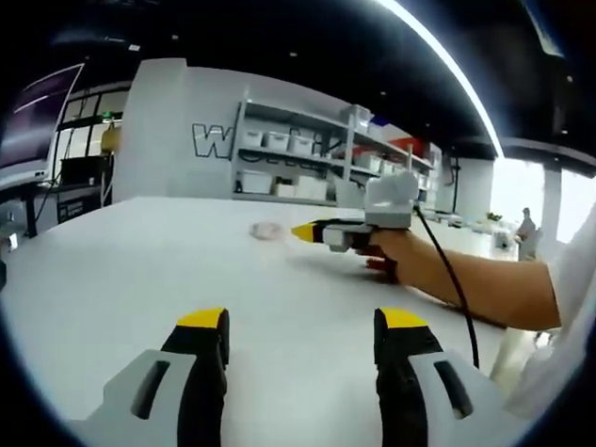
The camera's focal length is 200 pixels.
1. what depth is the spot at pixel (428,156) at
About 3.848 m.
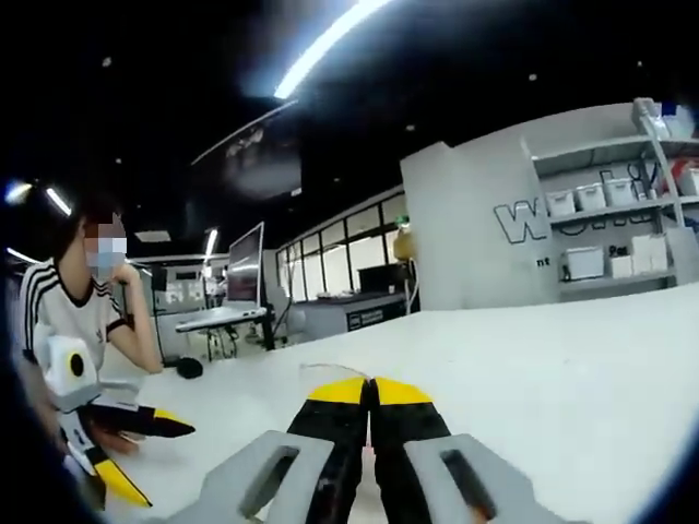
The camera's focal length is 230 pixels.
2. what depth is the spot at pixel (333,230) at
About 5.024 m.
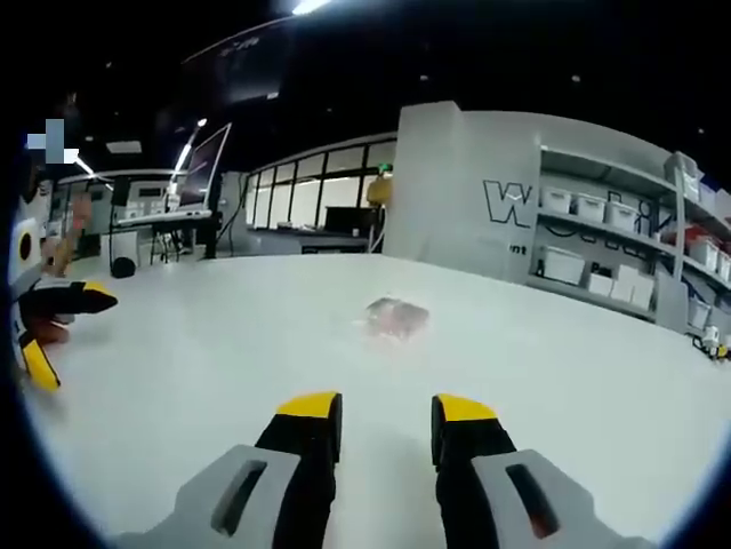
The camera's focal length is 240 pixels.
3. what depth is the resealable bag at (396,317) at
About 0.306 m.
